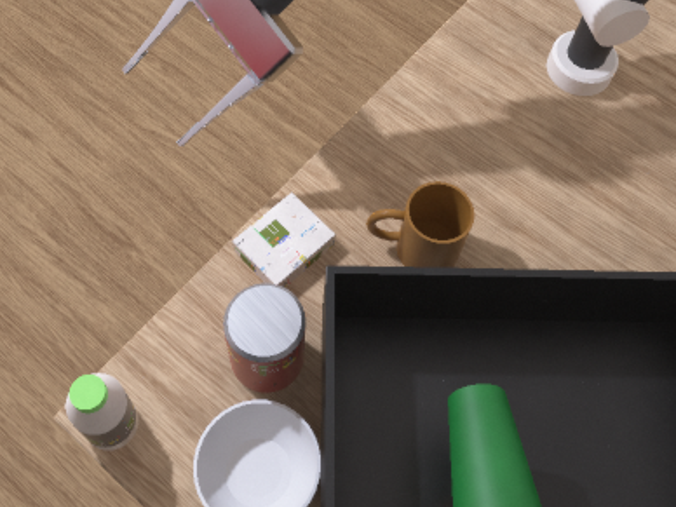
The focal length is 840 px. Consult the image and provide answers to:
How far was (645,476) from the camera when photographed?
83.3 cm

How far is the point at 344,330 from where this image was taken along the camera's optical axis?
0.876 metres

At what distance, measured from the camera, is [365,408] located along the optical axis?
845 mm

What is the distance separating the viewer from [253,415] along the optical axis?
32.10 inches

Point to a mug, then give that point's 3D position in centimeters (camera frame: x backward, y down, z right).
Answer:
[431,218], at (-92.5, -4.0, 10.3)

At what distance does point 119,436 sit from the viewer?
791 mm

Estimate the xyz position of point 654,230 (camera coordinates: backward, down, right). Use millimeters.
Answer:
(-943, -27, 355)

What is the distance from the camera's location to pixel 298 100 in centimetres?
179.3

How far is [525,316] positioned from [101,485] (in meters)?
0.888

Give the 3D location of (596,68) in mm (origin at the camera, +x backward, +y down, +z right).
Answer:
(-989, -222, 312)

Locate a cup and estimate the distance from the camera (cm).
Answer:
(490,467), 69.2 cm

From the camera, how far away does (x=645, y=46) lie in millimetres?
1050

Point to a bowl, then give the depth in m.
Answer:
[256, 466], 0.817 m

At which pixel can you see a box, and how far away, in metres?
(284,243), 0.886 metres

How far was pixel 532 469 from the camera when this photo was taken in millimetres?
830
